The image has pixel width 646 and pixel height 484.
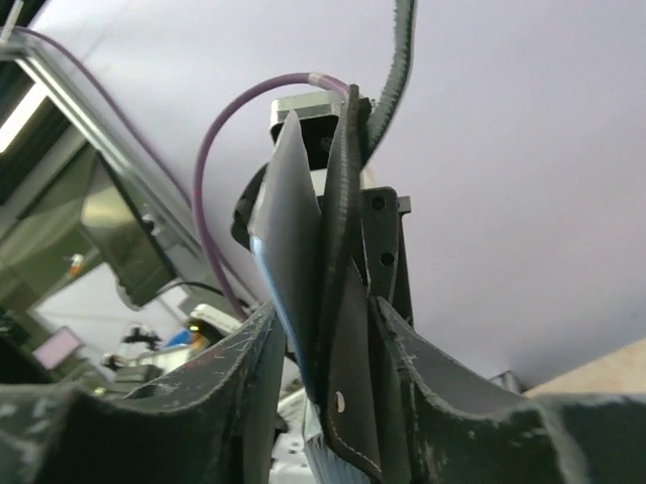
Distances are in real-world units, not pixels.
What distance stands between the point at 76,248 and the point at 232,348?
15.066ft

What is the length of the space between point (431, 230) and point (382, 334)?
57.4cm

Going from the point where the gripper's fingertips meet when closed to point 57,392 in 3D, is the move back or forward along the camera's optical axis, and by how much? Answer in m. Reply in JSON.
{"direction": "back", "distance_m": 0.109}

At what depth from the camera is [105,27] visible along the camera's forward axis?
2.207ft

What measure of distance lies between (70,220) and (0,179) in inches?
25.04

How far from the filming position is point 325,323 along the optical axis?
126mm

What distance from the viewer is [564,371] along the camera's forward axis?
714mm

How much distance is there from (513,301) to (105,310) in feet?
11.706

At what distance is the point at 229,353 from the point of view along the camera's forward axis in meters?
0.095

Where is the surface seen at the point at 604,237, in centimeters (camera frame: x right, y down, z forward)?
(40.9, -0.7, 61.5)

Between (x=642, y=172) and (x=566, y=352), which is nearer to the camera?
(x=642, y=172)

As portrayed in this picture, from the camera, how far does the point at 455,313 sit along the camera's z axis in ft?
2.367

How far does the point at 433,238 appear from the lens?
679mm

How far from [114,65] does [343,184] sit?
69.9 cm

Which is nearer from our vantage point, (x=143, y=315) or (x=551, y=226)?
(x=551, y=226)

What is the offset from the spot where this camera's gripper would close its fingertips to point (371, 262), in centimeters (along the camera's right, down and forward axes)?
(2.5, -1.1, 8.2)

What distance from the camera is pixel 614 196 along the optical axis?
0.591 meters

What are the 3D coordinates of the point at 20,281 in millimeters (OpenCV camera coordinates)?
(-2868, 380, 4212)

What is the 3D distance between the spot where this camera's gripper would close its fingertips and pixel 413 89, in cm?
52.4

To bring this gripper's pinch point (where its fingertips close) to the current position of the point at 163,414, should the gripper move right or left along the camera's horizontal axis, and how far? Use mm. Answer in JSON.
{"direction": "left", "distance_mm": 20}

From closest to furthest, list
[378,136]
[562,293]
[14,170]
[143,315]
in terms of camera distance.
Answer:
[378,136]
[562,293]
[143,315]
[14,170]

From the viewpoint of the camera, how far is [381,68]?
23.61 inches

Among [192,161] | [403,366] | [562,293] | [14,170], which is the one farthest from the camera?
[14,170]

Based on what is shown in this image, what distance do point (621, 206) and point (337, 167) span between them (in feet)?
2.013

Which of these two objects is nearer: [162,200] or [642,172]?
[642,172]

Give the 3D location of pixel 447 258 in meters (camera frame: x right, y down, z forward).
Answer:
(0.199, 0.027, 0.686)

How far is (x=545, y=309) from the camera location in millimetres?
680
